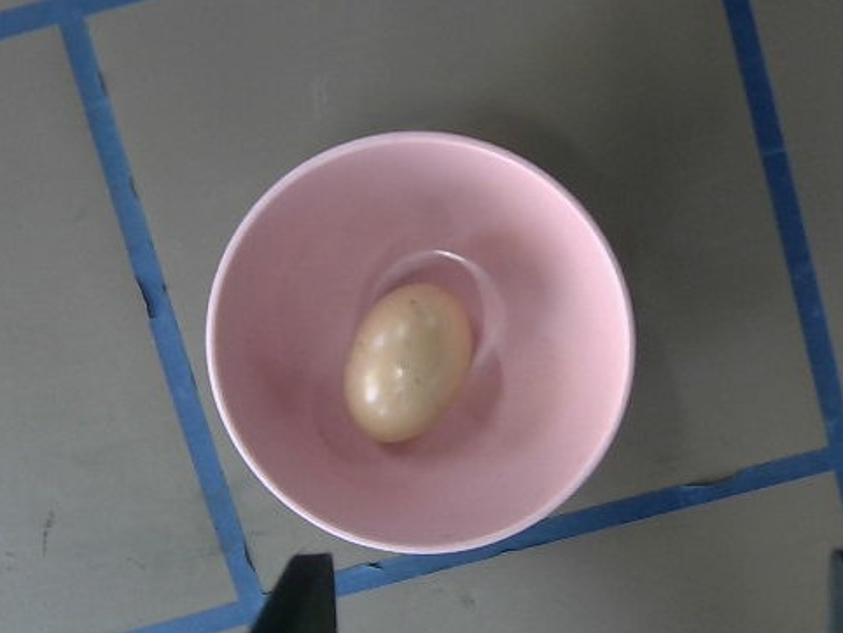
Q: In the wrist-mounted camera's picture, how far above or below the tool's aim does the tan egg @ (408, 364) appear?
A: up by 0.6 inches
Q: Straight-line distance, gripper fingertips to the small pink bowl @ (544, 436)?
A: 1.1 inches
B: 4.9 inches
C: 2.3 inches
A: B
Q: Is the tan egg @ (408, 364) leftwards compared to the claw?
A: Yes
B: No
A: A
